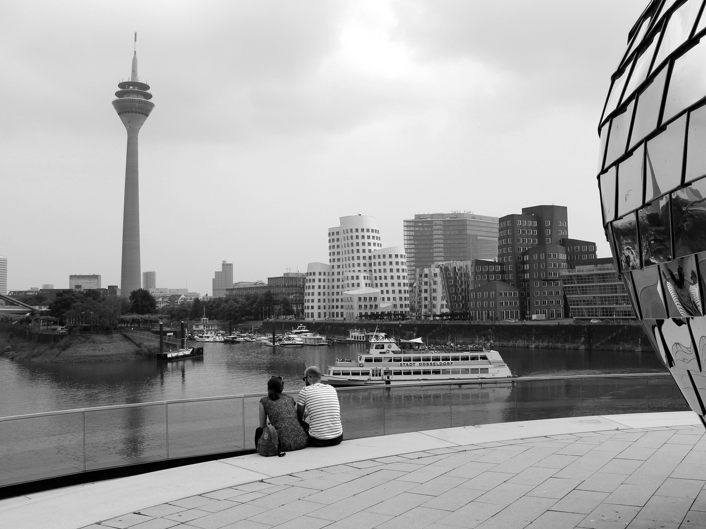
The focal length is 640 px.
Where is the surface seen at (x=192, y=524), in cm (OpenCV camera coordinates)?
(-149, 243, 604)

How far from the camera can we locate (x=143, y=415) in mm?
9180

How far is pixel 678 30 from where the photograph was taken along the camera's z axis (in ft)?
13.1

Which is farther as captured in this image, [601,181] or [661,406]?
[661,406]

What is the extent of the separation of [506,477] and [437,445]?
1.97 m

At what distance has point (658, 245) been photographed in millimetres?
3986

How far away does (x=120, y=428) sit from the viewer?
9.32m

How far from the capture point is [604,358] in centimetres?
6362

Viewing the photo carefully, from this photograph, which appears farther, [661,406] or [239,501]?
[661,406]

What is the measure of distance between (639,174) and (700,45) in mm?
834

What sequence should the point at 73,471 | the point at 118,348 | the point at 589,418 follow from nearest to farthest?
the point at 73,471 → the point at 589,418 → the point at 118,348

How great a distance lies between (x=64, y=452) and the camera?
852cm

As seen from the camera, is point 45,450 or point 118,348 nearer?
point 45,450

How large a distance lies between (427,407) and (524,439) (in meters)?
1.80

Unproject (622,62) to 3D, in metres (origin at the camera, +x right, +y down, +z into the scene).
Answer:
(2.11, -1.58, 5.00)

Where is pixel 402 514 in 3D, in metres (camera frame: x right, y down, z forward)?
(0.48, 2.42, 6.22)

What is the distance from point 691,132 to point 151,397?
43.9 meters

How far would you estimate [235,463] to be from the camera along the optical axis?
8.51 m

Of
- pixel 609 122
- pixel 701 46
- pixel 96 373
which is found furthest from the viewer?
pixel 96 373

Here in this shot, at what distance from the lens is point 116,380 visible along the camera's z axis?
54271mm

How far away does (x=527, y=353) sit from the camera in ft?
239

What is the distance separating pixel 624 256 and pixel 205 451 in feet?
22.1

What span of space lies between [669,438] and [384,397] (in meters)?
4.38
